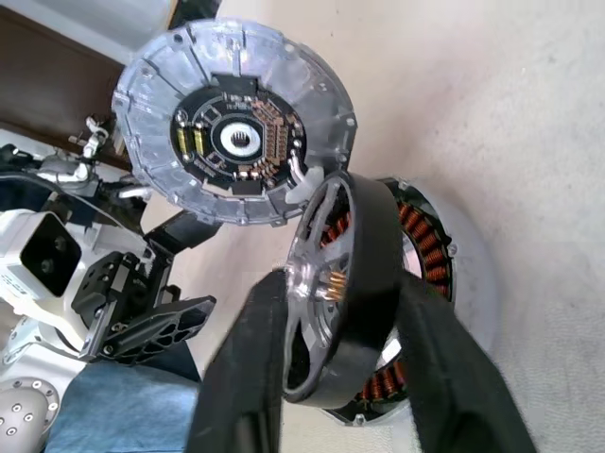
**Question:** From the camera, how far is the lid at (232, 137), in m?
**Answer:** 0.142 m.

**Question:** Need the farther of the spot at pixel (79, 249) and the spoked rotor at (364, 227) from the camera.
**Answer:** The spot at pixel (79, 249).

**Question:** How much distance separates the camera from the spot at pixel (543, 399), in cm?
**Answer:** 11.0 cm.

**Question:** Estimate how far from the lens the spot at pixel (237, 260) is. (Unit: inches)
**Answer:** 11.3 in.

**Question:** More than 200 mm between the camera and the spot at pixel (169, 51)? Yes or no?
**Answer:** No.

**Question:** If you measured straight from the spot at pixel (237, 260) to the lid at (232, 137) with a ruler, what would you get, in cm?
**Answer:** 15.9 cm.

